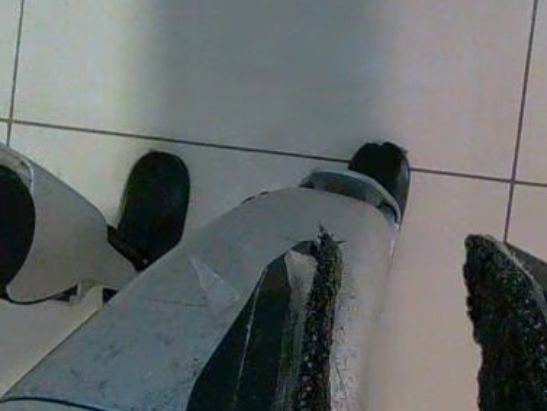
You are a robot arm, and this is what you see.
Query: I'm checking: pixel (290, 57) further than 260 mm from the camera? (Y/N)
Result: Y
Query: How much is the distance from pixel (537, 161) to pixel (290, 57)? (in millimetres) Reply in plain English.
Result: Around 284 mm.
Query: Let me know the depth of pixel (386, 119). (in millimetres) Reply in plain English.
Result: Pixel (386, 119) sits about 617 mm away.
